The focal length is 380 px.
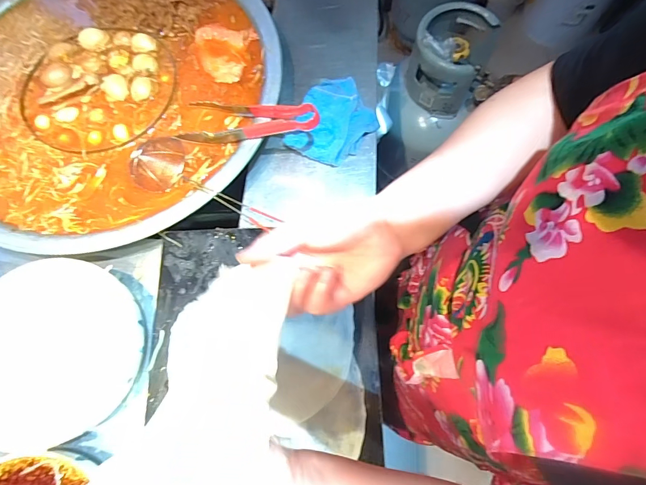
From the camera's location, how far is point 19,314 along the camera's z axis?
49.3 cm

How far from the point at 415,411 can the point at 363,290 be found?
31.9cm

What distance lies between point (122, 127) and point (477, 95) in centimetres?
74.3

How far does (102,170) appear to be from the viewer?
581 mm

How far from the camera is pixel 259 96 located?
2.001 feet

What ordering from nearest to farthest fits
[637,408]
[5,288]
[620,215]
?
[637,408]
[620,215]
[5,288]

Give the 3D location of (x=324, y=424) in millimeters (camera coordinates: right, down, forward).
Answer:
(2, 223, 468)

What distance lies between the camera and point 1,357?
479 millimetres

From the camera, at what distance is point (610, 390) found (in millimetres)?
178

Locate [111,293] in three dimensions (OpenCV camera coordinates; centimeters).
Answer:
(-27.8, 6.7, 50.1)

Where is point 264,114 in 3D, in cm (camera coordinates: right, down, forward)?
(-8.8, -19.2, 57.0)

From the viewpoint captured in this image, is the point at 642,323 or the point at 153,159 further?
the point at 153,159

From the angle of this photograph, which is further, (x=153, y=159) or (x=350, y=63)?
(x=350, y=63)

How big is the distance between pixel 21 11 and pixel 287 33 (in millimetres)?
485

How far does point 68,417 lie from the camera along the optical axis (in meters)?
0.46

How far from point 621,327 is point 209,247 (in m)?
0.48

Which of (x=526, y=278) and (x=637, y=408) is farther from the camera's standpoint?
(x=526, y=278)

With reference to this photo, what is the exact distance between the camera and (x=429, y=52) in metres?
0.80

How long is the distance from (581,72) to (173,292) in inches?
20.17

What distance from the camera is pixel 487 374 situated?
253 mm

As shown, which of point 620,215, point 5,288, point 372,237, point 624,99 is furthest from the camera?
point 5,288

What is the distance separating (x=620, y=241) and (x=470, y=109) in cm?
84.7

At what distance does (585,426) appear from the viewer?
0.18 meters
